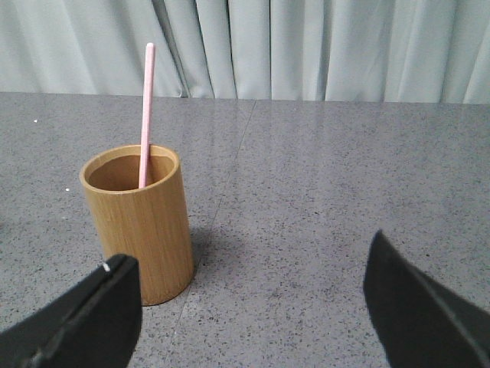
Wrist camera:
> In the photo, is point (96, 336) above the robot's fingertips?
no
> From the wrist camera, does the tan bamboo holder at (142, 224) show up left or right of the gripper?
left
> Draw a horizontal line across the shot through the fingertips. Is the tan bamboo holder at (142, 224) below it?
no
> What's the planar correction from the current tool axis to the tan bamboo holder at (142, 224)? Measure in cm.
8.6 centimetres left and 7.4 centimetres down
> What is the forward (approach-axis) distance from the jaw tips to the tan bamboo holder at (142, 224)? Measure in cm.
about 17.4 centimetres
